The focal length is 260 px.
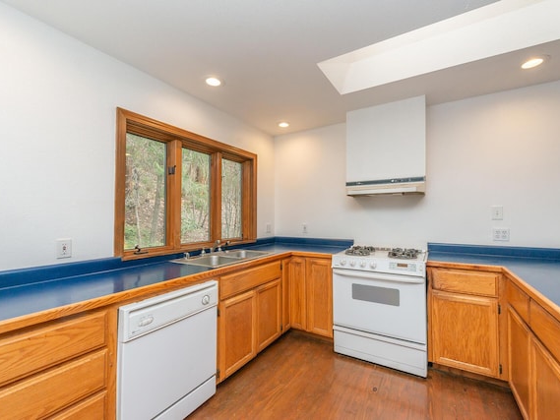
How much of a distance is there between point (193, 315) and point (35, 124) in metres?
1.40

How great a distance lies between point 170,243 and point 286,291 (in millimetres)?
1191

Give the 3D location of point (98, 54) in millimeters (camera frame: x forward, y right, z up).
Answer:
(1763, -1200, 1035)

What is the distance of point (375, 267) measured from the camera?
2.11 meters

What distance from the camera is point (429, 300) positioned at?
6.49 ft

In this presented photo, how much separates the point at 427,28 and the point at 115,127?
2.33 meters

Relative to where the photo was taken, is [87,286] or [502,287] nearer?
[87,286]

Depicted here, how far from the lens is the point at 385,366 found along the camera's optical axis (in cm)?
208

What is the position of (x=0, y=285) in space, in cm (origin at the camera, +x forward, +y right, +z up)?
(133, -138, -37)

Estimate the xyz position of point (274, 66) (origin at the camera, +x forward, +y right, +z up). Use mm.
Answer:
(1904, -38, 1064)

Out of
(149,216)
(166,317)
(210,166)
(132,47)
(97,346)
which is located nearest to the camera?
(97,346)

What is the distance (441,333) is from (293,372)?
1.19m

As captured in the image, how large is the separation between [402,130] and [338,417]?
2.34m

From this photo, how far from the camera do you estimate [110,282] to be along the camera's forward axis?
146 cm

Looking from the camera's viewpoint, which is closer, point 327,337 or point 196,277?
point 196,277

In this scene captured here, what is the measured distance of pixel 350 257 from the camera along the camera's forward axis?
2240 mm

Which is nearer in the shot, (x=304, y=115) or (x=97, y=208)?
(x=97, y=208)

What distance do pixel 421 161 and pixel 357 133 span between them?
27.0 inches

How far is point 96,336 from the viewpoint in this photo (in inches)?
46.9

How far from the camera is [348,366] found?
6.94 feet

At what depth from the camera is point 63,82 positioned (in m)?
1.60

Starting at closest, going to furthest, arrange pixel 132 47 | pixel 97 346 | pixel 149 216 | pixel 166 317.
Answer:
1. pixel 97 346
2. pixel 166 317
3. pixel 132 47
4. pixel 149 216

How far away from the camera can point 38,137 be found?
150 centimetres
